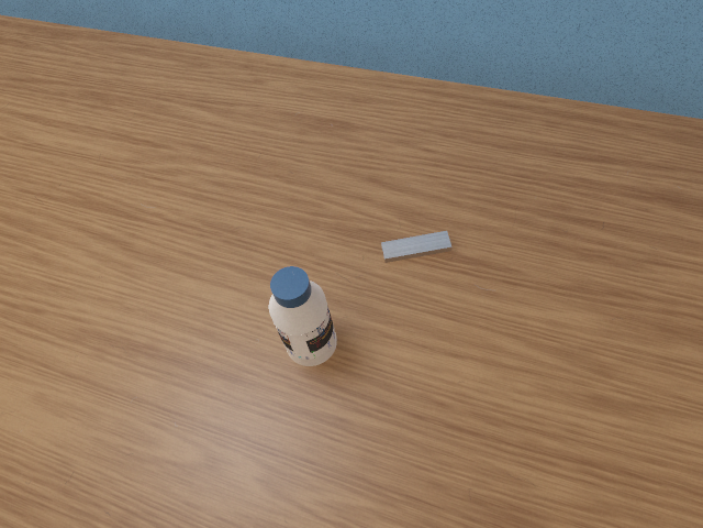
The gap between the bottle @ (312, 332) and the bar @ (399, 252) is 8.4 cm.
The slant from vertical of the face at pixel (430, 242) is 90°.
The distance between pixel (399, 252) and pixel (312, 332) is 14.1 cm.
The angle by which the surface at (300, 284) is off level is 1°.
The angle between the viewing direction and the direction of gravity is 34°.
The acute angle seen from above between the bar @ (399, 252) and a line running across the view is 8°.
